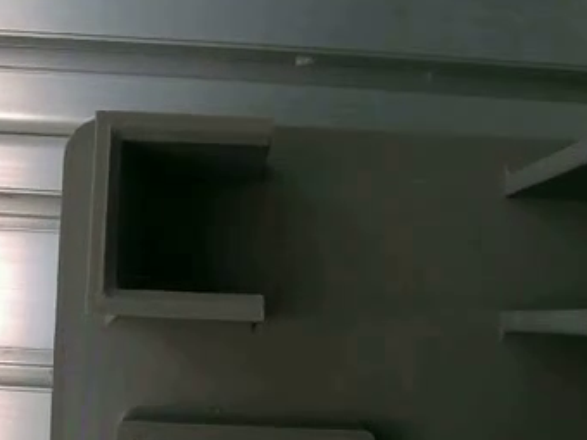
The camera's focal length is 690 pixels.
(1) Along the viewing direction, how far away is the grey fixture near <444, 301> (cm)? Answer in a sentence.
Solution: The camera is 16.8 cm from the grey fixture near <444, 301>.
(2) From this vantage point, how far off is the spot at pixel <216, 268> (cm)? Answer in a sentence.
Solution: Its depth is about 16.3 cm.
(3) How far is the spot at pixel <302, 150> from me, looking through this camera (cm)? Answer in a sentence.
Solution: The depth is 17.0 cm.
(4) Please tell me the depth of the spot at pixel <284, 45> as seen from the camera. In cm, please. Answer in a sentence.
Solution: The camera is 17.8 cm from the spot at pixel <284, 45>.
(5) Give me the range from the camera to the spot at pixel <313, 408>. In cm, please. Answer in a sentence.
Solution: The depth is 16.2 cm.
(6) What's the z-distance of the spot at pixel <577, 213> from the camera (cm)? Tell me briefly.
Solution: About 17.4 cm from the camera.
